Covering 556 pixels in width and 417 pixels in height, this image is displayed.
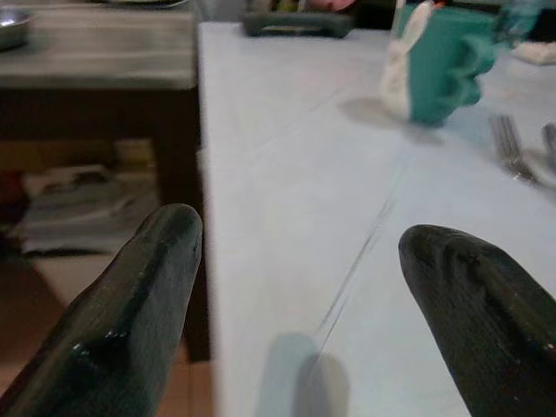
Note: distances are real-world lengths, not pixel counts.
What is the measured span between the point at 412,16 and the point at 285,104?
0.14 meters

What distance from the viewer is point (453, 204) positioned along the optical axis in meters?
0.24

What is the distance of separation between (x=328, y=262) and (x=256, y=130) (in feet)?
0.53

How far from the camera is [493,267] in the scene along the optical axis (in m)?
0.07

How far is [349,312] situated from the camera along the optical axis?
0.16 metres

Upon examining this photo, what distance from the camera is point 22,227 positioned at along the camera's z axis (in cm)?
84.3

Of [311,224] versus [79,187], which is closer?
[311,224]

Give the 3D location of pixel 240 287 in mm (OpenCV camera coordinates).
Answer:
(-20, 39, 169)

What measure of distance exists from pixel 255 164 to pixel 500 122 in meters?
0.23

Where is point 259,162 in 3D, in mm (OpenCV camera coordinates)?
(-16, -33, 263)

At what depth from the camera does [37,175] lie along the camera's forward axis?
0.93 metres

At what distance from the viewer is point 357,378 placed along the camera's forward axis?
0.14 metres

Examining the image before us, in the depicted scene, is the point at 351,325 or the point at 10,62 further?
the point at 10,62

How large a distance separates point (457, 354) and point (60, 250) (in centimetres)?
95.8

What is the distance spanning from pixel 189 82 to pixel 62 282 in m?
0.76

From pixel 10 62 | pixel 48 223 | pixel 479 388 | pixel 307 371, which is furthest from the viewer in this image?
pixel 48 223

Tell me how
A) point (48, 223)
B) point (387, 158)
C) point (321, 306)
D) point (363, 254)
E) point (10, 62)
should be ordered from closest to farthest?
point (321, 306), point (363, 254), point (387, 158), point (10, 62), point (48, 223)

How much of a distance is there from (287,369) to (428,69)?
0.27 m

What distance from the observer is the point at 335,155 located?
0.28 meters

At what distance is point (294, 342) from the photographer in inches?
5.76

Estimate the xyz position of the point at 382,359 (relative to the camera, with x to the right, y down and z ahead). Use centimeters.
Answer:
(4.1, 6.3, 14.4)

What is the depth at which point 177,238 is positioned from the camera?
81 millimetres
